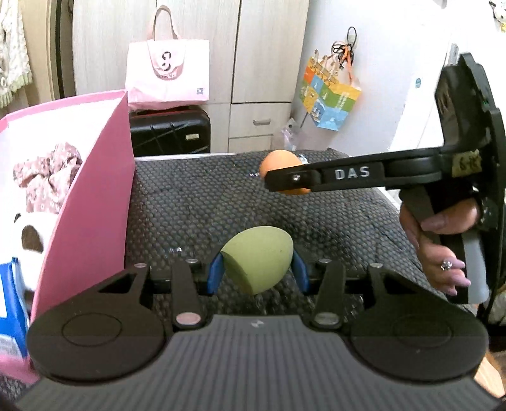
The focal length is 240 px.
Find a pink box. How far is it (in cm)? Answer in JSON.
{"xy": [85, 251], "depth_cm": 9.8}
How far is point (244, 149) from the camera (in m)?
1.245
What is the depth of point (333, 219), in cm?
26.4
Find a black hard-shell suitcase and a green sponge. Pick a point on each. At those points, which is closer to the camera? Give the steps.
Black hard-shell suitcase: pixel (182, 130), depth ~ 79.2 cm
Green sponge: pixel (257, 257), depth ~ 12.5 cm
Comparison: 12.5 < 79.2
Closer to the camera: green sponge
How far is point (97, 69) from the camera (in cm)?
67.9
